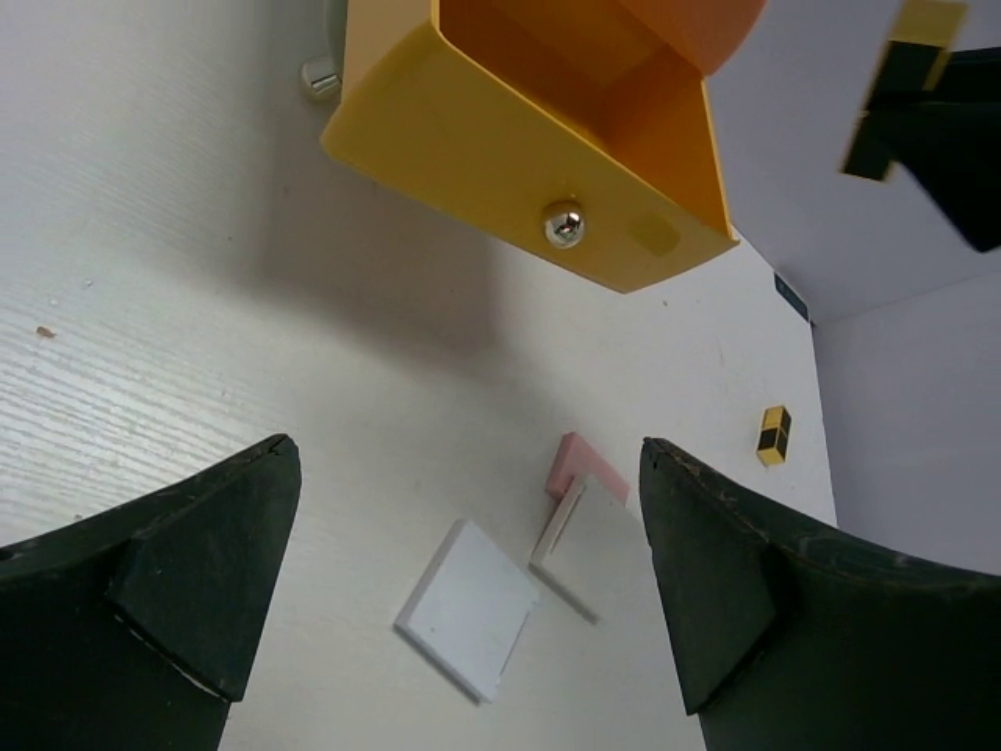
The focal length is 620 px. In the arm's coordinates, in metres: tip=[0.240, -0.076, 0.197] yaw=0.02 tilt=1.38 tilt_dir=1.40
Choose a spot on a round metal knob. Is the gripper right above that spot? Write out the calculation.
Round metal knob: pixel (565, 227)
Going straight down, the gripper lands at: (190, 538)
Error right in the picture ≈ 0.098 m
Error up in the picture ≈ 0.141 m
Picture right, in the arm's axes = (cos(yaw), sin(yaw)) = (cos(0.02), sin(0.02)) = (1.000, 0.020)
Picture up, in the arm's axes = (-sin(yaw), cos(yaw)) = (-0.020, 1.000)
Move = error right · picture right + error up · picture up = 0.098 · (1.000, 0.020) + 0.141 · (-0.020, 1.000) = (0.095, 0.143) m
Target = tip + move = (0.240, -0.076) + (0.095, 0.143) = (0.335, 0.067) m
Length of the move = √(0.095² + 0.143²) = 0.172 m
Lined up (within 0.02 m)? 0.172 ≥ 0.02, so no
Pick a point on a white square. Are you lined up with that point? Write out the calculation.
White square: pixel (471, 603)
Going straight down, the gripper lands at: (190, 538)
Error right in the picture ≈ 0.158 m
Error up in the picture ≈ -0.021 m
Picture right, in the arm's axes = (cos(yaw), sin(yaw)) = (cos(0.02), sin(0.02)) = (1.000, 0.020)
Picture up, in the arm's axes = (-sin(yaw), cos(yaw)) = (-0.020, 1.000)
Move = error right · picture right + error up · picture up = 0.158 · (1.000, 0.020) + (-0.021) · (-0.020, 1.000) = (0.158, -0.018) m
Target = tip + move = (0.240, -0.076) + (0.158, -0.018) = (0.398, -0.094) m
Length of the move = √(0.158² + (-0.018)²) = 0.159 m
Lined up (within 0.02 m)? 0.159 ≥ 0.02, so no
